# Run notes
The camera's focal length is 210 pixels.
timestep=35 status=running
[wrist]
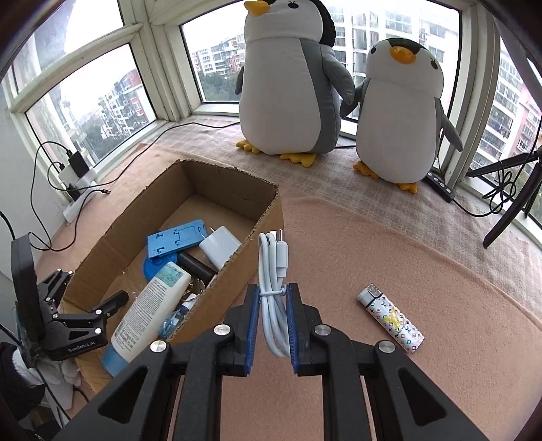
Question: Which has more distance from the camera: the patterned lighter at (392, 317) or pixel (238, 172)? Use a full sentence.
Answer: Checking pixel (238, 172) against the patterned lighter at (392, 317), the farther from the camera turns out to be pixel (238, 172).

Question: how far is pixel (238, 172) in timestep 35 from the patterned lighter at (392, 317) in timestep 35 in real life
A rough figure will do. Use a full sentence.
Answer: The distance separating the patterned lighter at (392, 317) in timestep 35 and pixel (238, 172) in timestep 35 is roughly 8 inches.

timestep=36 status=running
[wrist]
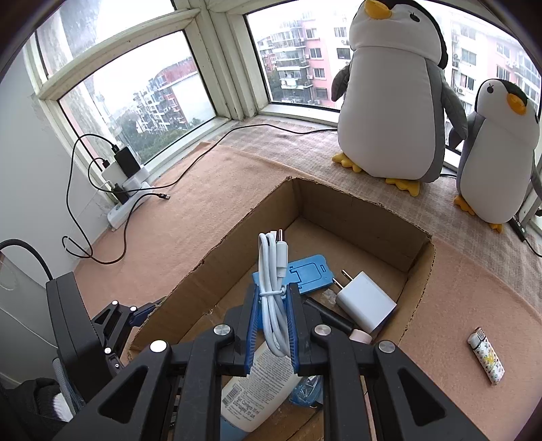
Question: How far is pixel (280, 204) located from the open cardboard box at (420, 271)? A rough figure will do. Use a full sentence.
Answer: The distance of pixel (280, 204) from the open cardboard box at (420, 271) is about 6 inches.

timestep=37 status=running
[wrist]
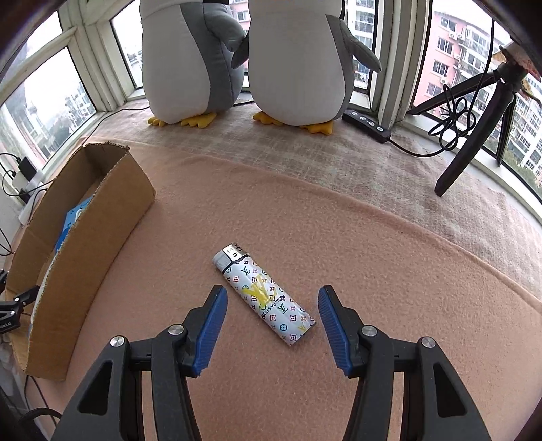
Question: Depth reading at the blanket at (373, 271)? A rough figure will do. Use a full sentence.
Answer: The distance from the camera to the blanket at (373, 271) is 5 inches.

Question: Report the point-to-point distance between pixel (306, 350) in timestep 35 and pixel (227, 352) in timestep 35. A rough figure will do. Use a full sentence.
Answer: The distance separating pixel (306, 350) in timestep 35 and pixel (227, 352) in timestep 35 is roughly 1 inch.

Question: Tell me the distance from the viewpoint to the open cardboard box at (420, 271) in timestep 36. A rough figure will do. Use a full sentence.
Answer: From where the picture was taken, the open cardboard box at (420, 271) in timestep 36 is about 6 inches away.

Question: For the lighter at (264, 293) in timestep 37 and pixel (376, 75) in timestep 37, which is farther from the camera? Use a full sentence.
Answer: Of the two, the lighter at (264, 293) in timestep 37 and pixel (376, 75) in timestep 37, the farther is pixel (376, 75) in timestep 37.

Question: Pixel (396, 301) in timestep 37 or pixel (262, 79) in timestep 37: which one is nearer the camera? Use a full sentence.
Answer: Comparing how far pixel (396, 301) in timestep 37 and pixel (262, 79) in timestep 37 are from the camera, the nearer is pixel (396, 301) in timestep 37.

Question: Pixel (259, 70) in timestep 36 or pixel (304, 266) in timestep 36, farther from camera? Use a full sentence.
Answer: Checking pixel (259, 70) in timestep 36 against pixel (304, 266) in timestep 36, the farther from the camera turns out to be pixel (259, 70) in timestep 36.

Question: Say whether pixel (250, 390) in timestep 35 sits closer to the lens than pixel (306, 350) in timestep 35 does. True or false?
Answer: false

